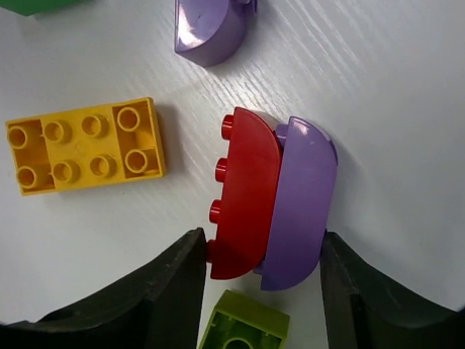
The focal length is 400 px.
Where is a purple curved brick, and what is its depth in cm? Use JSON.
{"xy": [215, 0], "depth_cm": 13.2}
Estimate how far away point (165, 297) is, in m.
0.093
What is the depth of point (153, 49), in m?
0.167
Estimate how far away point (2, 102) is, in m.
0.178
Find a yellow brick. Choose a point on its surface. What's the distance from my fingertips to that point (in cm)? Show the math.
Where the fingertips would meet: at (263, 243), depth ~ 14.9 cm
Yellow brick: at (101, 145), depth ~ 15.7 cm
Ahead = object depth - fingertip depth = 15.7 - 14.9 = 0.8 cm
Right of the fingertips ~ -6.5 cm
Down from the fingertips ~ -3.8 cm
Total distance = sqrt(ahead**2 + right**2 + down**2) = sqrt(0.8**2 + (-6.5)**2 + (-3.8)**2) = 7.6 cm
